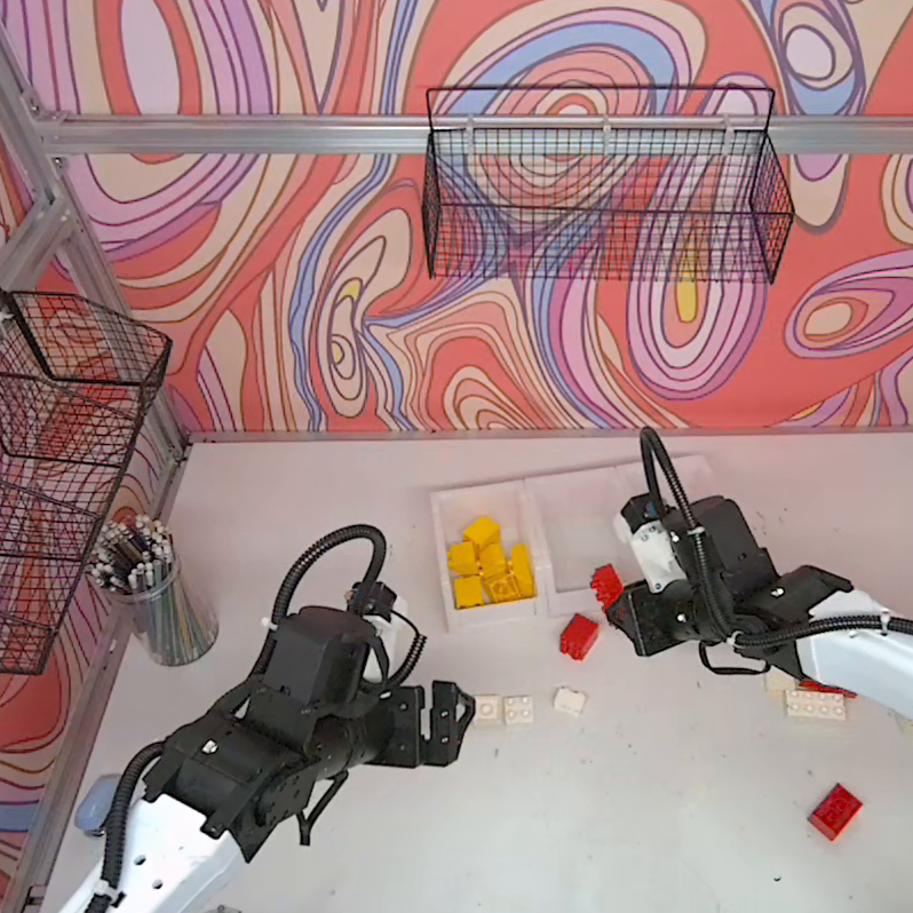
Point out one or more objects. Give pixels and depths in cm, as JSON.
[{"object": "clear cup of pens", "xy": [135, 561], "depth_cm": 88.6}]
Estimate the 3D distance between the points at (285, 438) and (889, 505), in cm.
89.6
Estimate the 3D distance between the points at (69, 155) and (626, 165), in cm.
62.9
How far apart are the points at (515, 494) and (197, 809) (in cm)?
63.7
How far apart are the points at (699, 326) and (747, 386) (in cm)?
13.5
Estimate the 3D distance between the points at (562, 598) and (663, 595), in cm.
23.4
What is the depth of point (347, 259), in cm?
107.6
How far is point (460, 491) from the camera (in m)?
1.08
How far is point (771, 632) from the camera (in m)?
0.65
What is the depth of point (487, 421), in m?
1.28
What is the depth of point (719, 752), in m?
0.93
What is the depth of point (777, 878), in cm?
83.8
